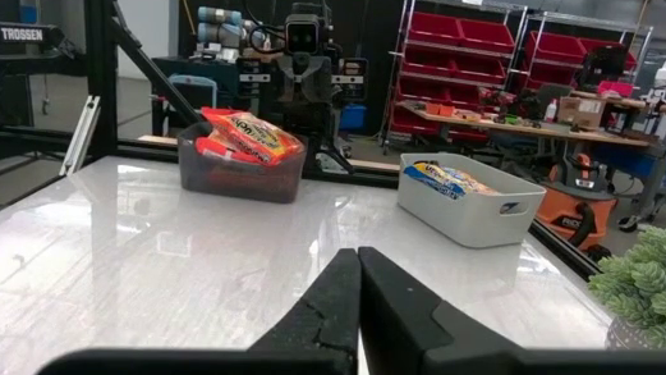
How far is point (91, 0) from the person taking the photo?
0.64m

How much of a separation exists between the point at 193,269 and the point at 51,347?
146mm

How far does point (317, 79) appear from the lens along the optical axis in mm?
548

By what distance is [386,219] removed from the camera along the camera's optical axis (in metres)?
0.63

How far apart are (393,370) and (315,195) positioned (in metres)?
0.61

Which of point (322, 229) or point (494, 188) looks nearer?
point (322, 229)

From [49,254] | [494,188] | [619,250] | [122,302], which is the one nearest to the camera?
[122,302]

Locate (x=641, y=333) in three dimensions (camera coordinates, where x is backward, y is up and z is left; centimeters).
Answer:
(-30.2, -10.5, -22.0)

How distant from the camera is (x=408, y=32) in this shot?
3837 mm

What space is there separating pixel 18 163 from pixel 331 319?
30.46 inches

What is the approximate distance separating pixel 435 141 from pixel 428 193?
2796 mm

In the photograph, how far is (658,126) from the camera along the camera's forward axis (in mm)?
3119

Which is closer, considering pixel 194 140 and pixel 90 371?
pixel 90 371

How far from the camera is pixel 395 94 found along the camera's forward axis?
3795 mm

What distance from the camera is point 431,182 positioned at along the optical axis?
60.0 centimetres

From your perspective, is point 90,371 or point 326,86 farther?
point 326,86

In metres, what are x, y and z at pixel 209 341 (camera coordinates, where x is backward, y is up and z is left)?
(-0.323, -0.123, 0.099)

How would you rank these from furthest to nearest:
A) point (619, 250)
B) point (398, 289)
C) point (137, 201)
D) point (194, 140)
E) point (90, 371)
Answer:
point (619, 250) → point (194, 140) → point (137, 201) → point (398, 289) → point (90, 371)

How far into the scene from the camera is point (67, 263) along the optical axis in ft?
1.28

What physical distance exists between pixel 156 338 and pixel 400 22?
408.0cm

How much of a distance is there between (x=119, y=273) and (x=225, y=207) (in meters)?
0.20

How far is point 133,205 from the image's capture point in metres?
0.54

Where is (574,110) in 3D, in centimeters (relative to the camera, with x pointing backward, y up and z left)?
(-336.5, 60.8, -191.6)
